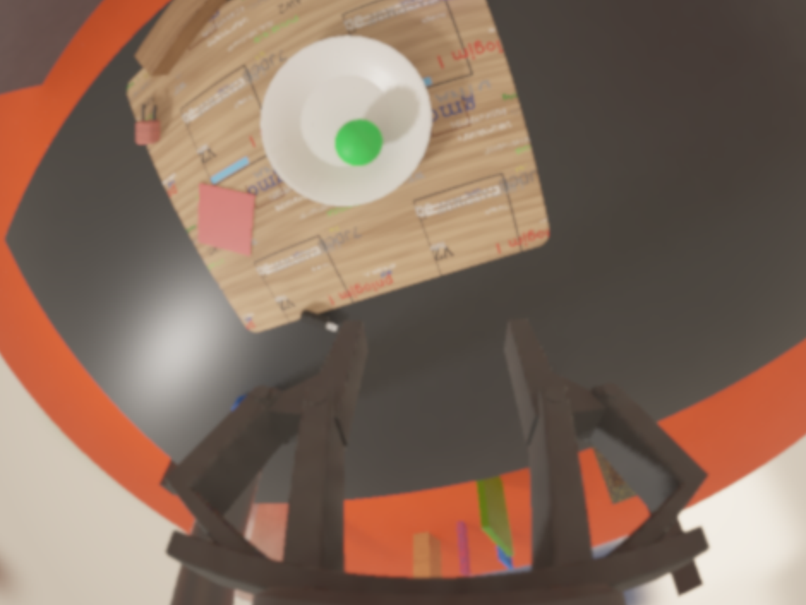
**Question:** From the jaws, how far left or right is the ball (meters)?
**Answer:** Roughly 0.061 meters left.

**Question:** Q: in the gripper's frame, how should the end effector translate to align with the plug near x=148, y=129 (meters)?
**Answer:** Shift 0.305 meters left and 0.084 meters up.

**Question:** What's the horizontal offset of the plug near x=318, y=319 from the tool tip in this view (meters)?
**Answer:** Roughly 0.137 meters left.

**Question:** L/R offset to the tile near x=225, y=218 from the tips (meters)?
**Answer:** Approximately 0.231 meters left.

